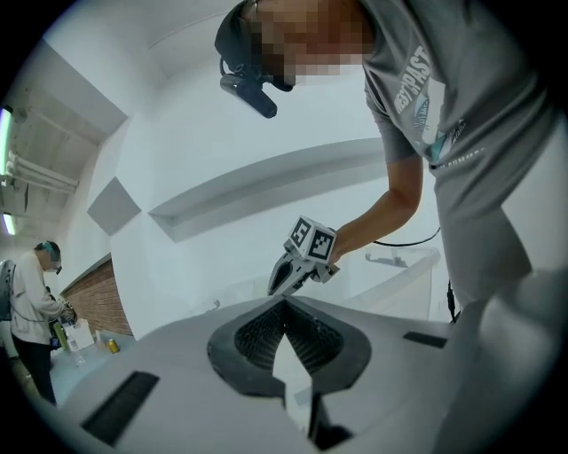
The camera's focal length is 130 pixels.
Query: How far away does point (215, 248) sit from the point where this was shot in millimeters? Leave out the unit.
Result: 579
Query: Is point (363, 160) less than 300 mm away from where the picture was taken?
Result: no
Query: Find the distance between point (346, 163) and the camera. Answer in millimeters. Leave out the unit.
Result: 562
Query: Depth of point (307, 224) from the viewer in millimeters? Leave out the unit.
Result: 264
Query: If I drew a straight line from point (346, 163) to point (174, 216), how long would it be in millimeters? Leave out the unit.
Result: 902
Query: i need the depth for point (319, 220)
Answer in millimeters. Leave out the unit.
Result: 564
